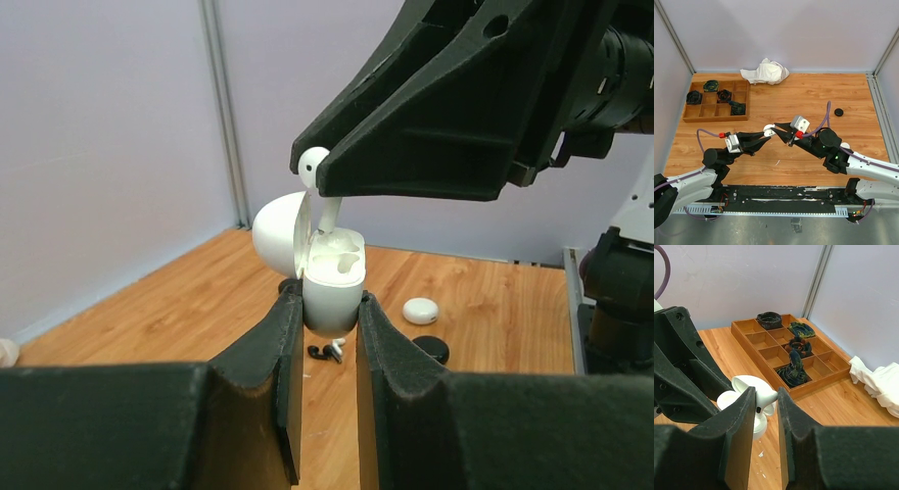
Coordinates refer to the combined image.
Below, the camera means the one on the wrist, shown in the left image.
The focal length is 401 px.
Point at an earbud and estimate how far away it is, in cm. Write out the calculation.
Position in the image: (314, 163)
Edge pixels: (303, 183), (317, 146)
Span in the image = sqrt((317 - 303)^2 + (183 - 146)^2) = 40 px
Real span: about 1.4 cm
Depth = focal length * real span / span in the image = 401 * 1.4 / 40 = 14.0 cm
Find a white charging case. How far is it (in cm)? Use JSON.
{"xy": [333, 278], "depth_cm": 12.4}
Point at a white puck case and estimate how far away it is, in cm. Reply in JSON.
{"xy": [421, 309], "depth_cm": 55.6}
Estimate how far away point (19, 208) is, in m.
0.574
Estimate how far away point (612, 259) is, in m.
0.405
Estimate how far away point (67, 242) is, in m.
0.642
